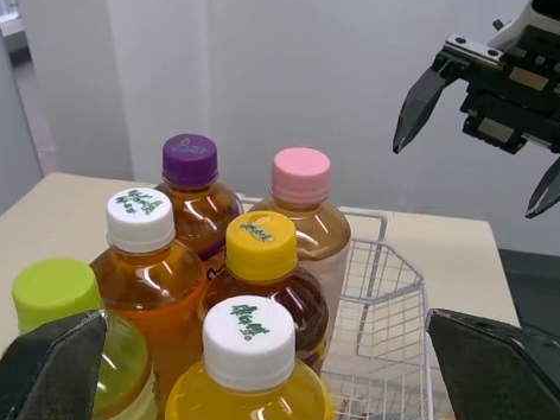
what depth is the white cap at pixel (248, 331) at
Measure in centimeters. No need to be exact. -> 15 cm
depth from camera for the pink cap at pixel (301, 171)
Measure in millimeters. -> 226 mm
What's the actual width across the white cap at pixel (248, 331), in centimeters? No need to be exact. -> 3 cm
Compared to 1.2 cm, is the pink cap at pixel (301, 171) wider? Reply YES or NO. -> YES
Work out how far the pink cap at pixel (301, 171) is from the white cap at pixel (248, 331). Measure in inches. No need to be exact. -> 4 in
